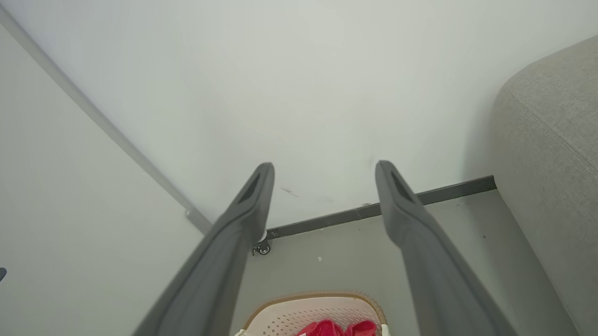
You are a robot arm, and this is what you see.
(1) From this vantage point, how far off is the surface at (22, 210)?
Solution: 52.6 cm
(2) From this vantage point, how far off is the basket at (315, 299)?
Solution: 49.2 cm
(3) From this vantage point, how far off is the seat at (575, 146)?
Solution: 23.7 cm
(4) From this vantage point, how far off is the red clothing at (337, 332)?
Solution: 47.8 cm
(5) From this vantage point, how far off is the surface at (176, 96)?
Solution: 62.3 cm
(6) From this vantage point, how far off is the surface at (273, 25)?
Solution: 47.3 cm
